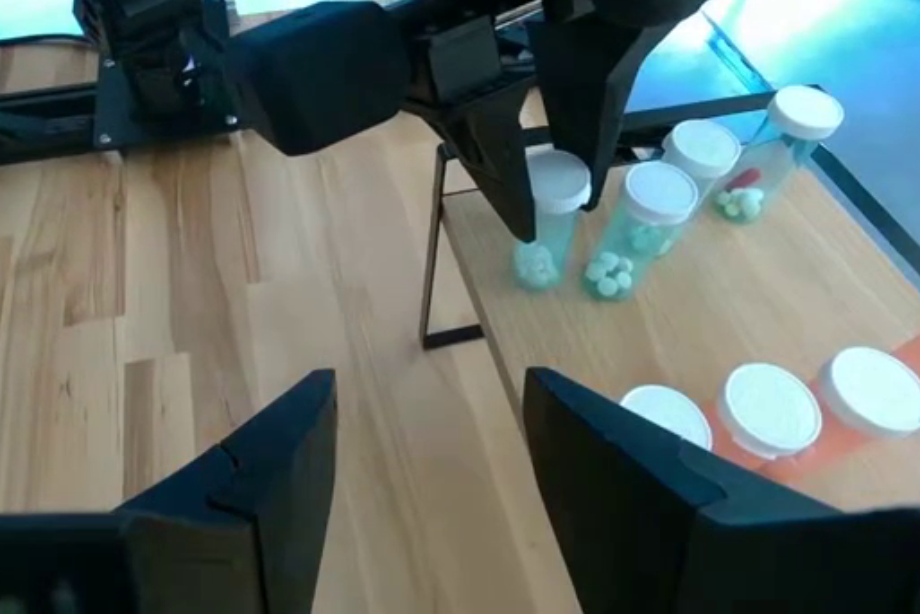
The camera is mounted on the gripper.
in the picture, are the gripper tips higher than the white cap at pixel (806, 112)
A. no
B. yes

A. no

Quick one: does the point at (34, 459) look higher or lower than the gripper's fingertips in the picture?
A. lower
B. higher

A. lower

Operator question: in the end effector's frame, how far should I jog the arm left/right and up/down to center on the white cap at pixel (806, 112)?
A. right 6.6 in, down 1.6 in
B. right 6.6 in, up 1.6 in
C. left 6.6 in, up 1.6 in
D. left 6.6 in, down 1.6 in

B. right 6.6 in, up 1.6 in

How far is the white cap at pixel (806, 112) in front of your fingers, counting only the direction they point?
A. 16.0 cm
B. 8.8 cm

A. 16.0 cm

